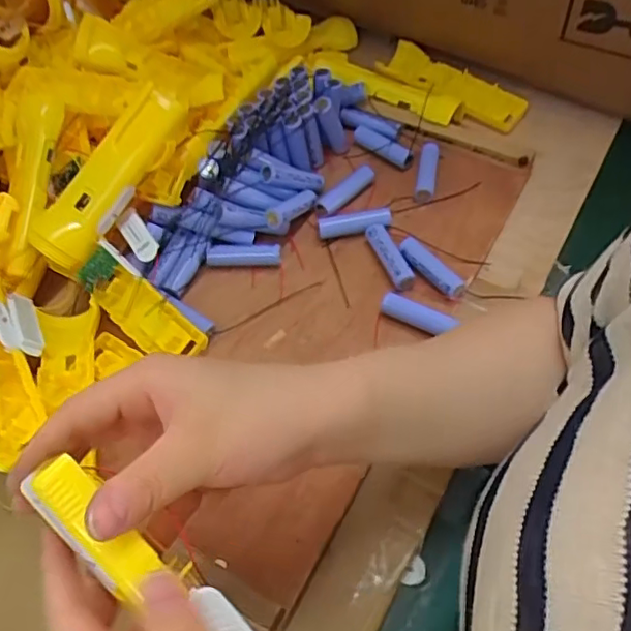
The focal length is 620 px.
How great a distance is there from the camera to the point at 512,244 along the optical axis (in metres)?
0.56

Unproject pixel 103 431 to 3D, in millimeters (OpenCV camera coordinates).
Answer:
(-96, 53, 281)

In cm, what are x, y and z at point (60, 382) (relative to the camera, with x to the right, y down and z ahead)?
(-18.7, 4.9, 45.6)

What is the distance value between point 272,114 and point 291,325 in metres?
0.20

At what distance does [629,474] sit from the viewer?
0.718ft

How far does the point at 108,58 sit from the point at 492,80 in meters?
0.40

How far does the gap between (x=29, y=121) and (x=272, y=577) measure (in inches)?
16.79

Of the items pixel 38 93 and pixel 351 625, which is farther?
pixel 38 93

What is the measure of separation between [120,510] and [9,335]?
26.9cm

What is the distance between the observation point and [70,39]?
595 mm

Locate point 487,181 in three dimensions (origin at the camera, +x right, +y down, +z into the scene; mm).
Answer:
(166, -129, 600)

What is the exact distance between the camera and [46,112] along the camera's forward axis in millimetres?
538

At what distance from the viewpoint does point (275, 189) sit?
56.0 cm

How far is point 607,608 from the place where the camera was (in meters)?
0.21

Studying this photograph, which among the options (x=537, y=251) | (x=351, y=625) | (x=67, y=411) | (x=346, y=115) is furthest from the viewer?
(x=346, y=115)

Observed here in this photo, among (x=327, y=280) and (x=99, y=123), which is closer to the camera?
(x=327, y=280)

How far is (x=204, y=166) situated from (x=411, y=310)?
0.22 metres

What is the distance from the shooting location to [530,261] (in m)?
0.56

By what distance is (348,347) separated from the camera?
49.8 centimetres

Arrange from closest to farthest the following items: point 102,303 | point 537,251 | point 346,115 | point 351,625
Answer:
point 351,625 < point 102,303 < point 537,251 < point 346,115

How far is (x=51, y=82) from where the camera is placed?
555mm

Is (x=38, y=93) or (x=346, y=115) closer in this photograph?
(x=38, y=93)

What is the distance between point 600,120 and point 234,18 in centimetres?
41.5
